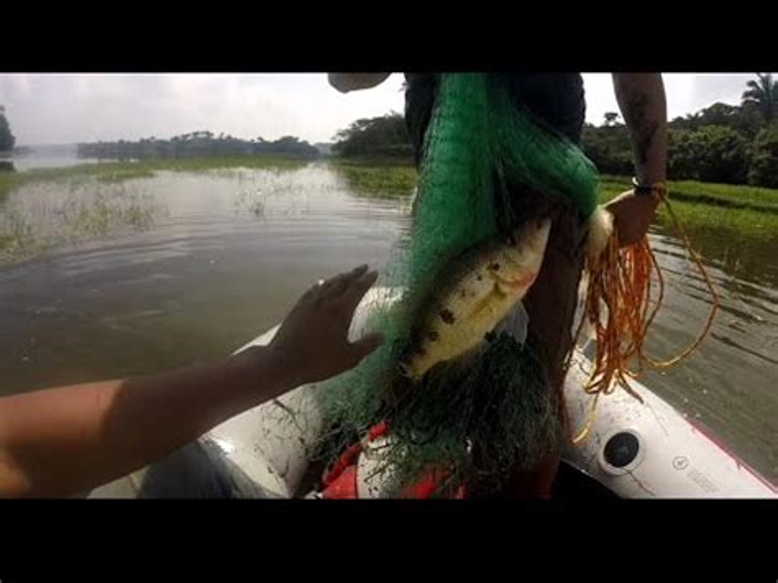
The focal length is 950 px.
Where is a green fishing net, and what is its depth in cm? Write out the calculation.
Position in the image: (447, 225)
Edges: (411, 482), (496, 78)
Size in the image = sqrt((496 - 411)^2 + (482 - 78)^2) = 413 px
Actual size ≈ 80.5 cm
Depth = focal length * actual size / size in the image = 950 * 80.5 / 413 = 185.2 cm
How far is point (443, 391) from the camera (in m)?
1.88
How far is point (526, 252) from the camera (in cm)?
168.6
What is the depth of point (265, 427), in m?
2.50
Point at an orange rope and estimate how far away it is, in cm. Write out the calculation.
Position in the image: (629, 316)
Edges: (583, 437), (665, 197)
Size in the image = sqrt((665 - 583)^2 + (437 - 197)^2) = 254 px
Actual size ≈ 54.9 cm
Depth = focal length * actual size / size in the image = 950 * 54.9 / 254 = 205.3 cm
